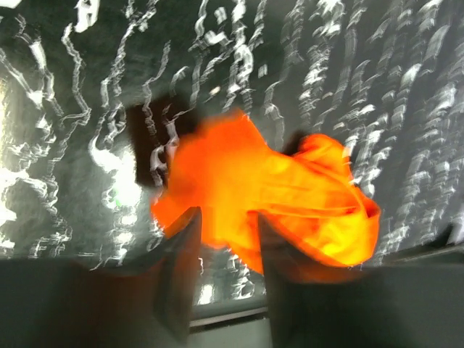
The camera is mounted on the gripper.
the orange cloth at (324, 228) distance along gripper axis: 3.6 inches
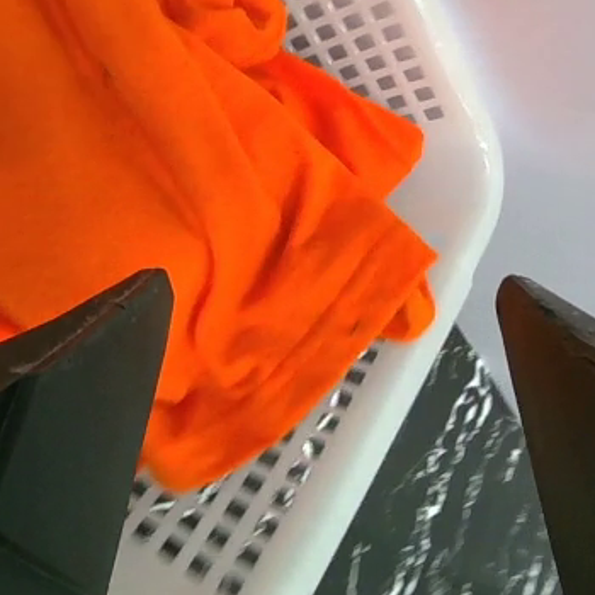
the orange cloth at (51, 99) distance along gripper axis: 3.2 inches
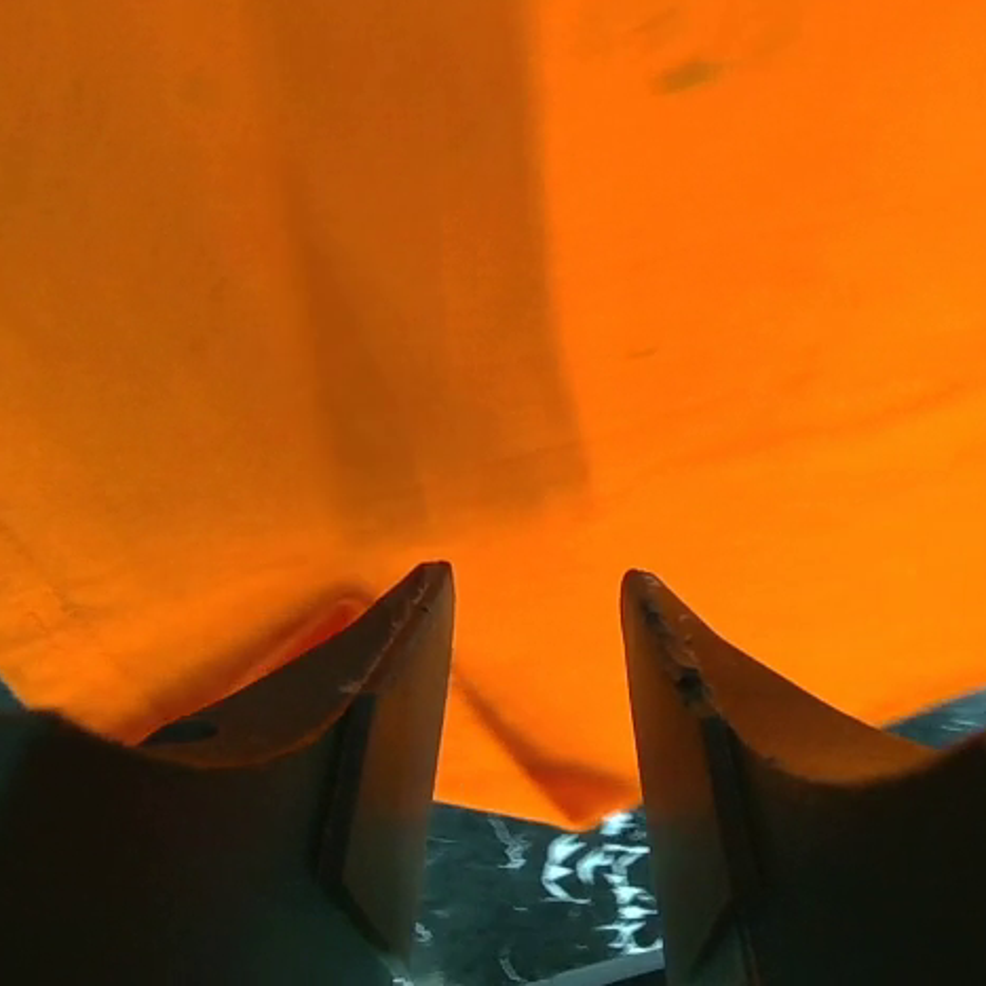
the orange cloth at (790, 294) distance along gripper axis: 1.8 inches
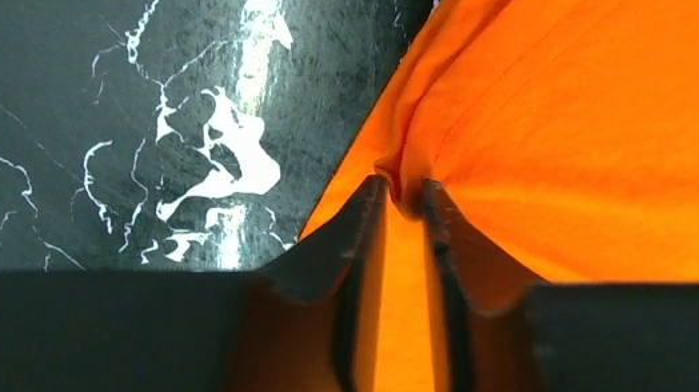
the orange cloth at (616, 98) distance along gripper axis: 0.7 inches
